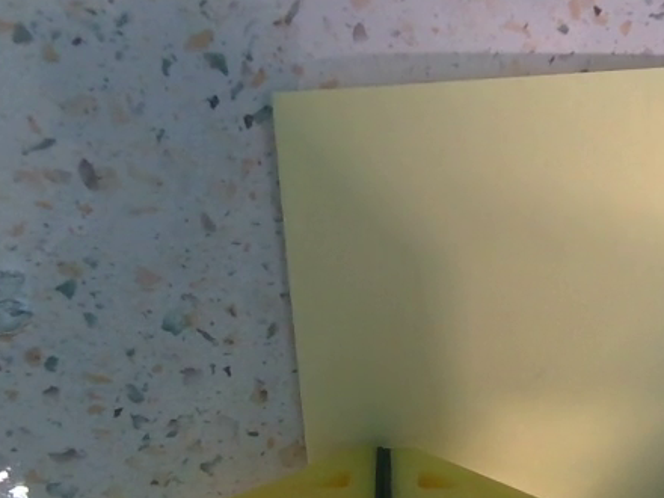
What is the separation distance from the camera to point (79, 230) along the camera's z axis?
3.01 inches

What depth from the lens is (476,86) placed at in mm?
84

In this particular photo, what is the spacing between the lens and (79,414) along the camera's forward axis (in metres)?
0.082

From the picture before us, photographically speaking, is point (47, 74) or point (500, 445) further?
point (500, 445)

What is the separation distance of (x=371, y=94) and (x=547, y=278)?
41 millimetres

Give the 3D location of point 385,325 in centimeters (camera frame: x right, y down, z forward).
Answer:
(0.8, 1.2, 8.9)

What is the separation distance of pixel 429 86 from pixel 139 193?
0.042 meters

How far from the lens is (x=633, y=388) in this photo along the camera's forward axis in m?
0.103

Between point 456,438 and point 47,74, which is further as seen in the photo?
point 456,438

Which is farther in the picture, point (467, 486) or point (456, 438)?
point (456, 438)

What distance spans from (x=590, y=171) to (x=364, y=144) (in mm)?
38

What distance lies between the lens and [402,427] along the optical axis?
0.094 meters

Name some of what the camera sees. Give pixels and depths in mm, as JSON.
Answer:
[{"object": "speckled table", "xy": [76, 205], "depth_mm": 76}]

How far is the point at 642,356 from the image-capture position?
4.02 inches

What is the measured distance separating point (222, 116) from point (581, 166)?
55 millimetres

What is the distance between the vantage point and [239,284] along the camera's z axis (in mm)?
83

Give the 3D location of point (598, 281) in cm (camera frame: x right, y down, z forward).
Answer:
(4.5, 0.5, 9.6)

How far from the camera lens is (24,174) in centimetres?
7.4
